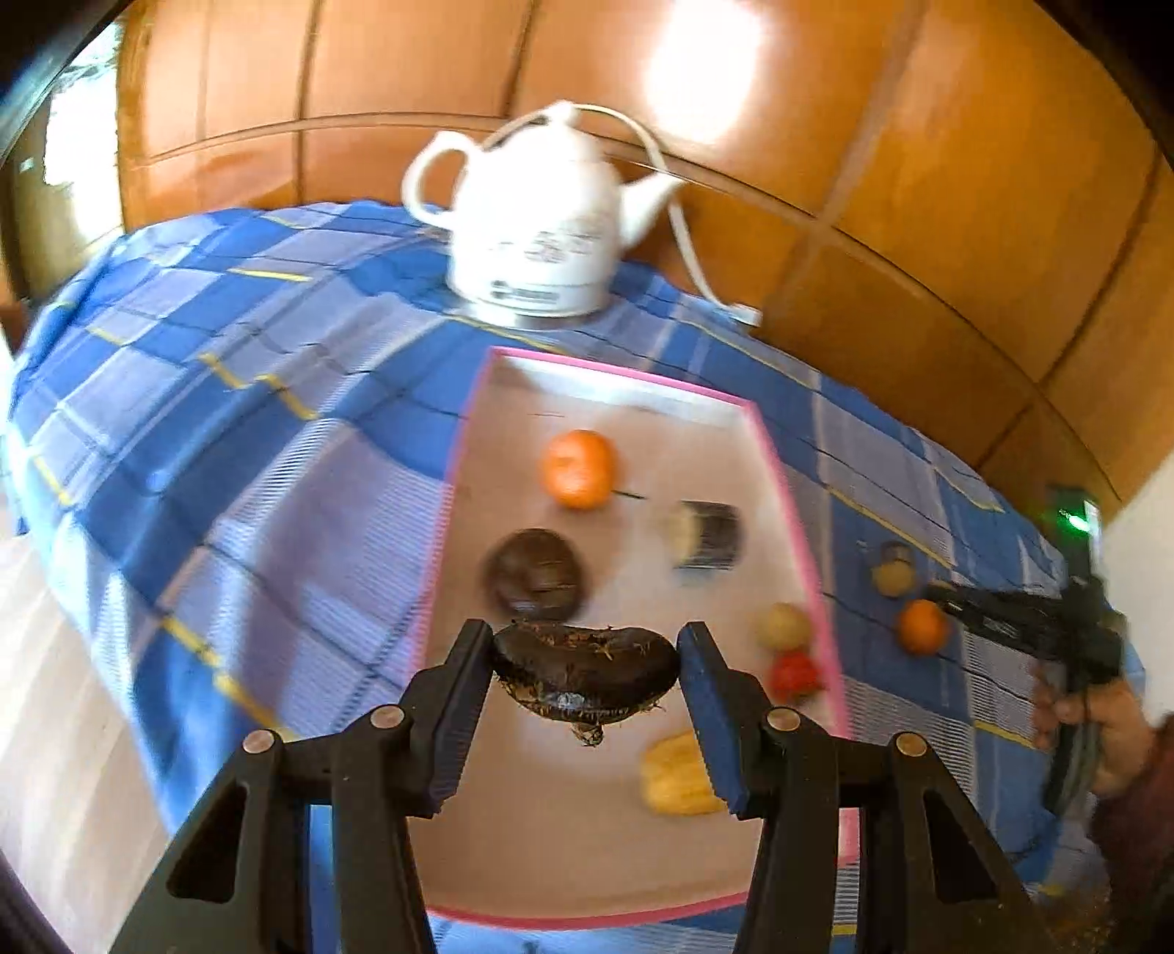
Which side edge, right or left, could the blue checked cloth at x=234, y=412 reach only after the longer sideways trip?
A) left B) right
B) right

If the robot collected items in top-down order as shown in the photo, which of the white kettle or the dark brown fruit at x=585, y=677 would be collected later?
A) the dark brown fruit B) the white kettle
A) the dark brown fruit

